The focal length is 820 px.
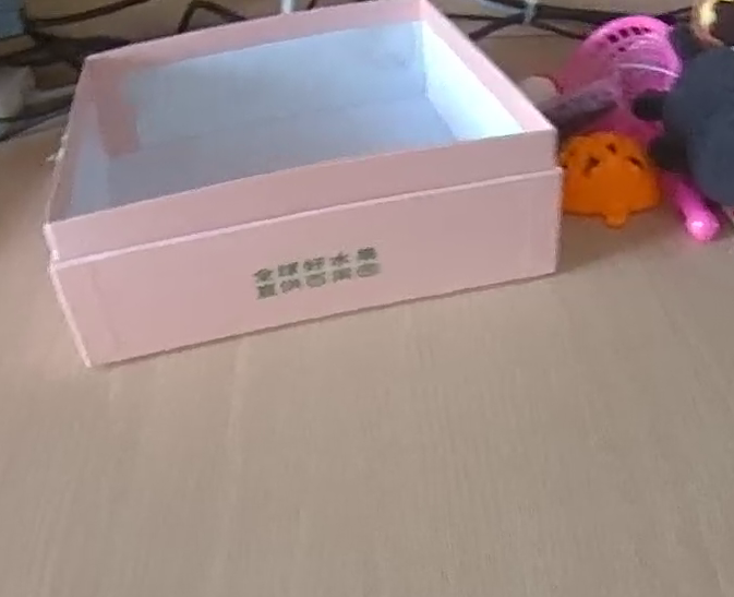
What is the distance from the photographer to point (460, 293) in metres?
0.341

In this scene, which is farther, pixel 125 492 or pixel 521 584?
pixel 125 492

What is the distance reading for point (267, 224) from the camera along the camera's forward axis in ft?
0.990

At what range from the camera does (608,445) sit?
0.270 m

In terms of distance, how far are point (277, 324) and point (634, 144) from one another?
0.193 meters

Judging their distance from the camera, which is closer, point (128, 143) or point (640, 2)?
point (128, 143)

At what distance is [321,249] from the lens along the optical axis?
0.313 meters

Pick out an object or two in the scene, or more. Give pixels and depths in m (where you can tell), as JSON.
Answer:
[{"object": "open pink cardboard box", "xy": [300, 186], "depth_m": 0.297}, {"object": "pink mesh ball", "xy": [617, 59]}, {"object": "light wood-grain desk", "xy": [400, 489], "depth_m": 0.263}]

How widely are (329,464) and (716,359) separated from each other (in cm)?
15.5

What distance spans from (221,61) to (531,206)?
8.69 inches

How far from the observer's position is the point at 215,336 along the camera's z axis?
327 mm

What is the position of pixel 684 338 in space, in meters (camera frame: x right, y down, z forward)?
(0.126, 0.014, 0.310)

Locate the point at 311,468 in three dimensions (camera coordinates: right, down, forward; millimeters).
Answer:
(-19, 57, 273)

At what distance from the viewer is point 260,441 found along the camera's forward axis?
0.285 m

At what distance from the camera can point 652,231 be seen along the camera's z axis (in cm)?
36.9

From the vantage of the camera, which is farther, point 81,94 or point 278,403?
point 81,94

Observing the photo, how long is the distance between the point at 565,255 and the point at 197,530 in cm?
20.0

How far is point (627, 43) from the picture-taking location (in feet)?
1.471
